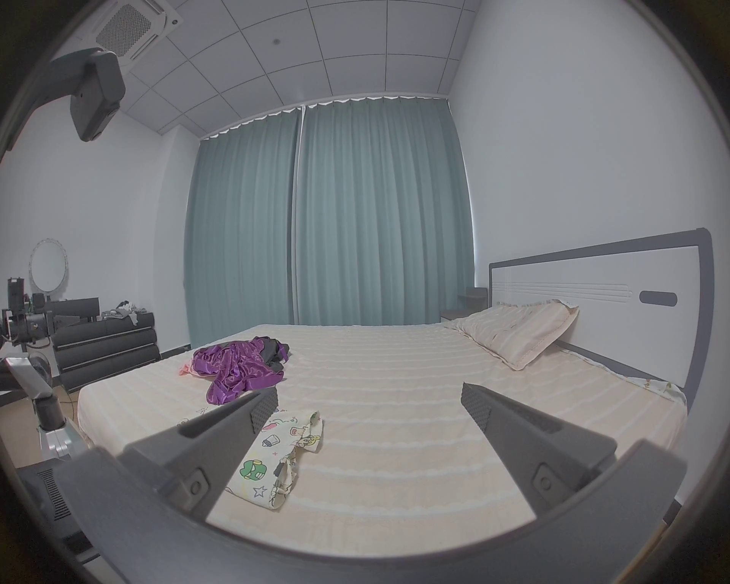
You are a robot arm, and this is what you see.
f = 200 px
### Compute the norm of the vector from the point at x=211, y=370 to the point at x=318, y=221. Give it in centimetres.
Just about 155 centimetres.

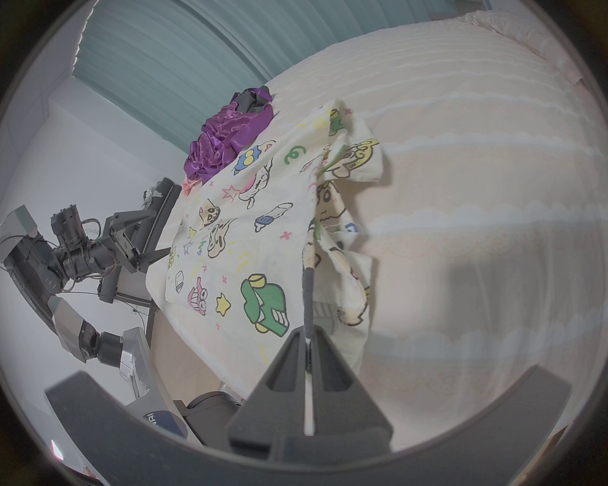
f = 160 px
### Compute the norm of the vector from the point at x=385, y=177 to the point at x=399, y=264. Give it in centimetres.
Just about 7 centimetres.

